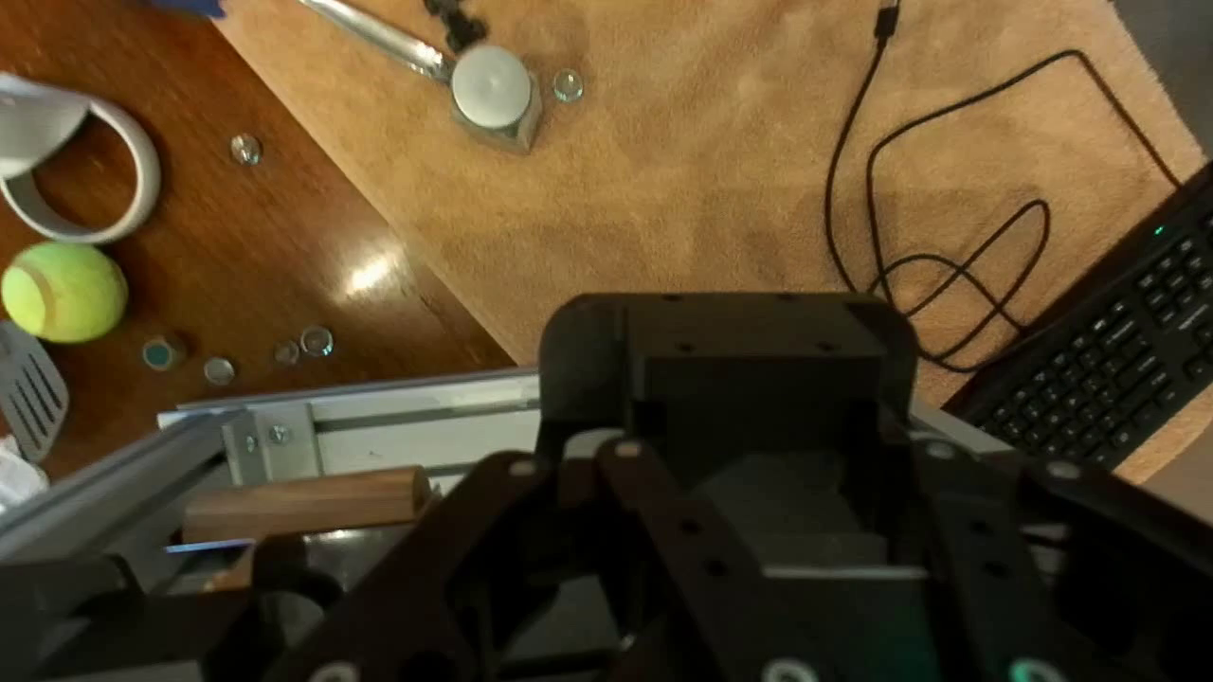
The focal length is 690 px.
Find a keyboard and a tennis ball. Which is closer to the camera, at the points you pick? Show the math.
Keyboard: at (1119, 351), depth ≈ 52.4 cm
Tennis ball: at (64, 291), depth ≈ 42.2 cm
Comparison: 42.2 < 52.4
Closer: tennis ball
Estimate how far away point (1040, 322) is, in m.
0.53
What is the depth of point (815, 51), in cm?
49.0
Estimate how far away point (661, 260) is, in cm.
50.6
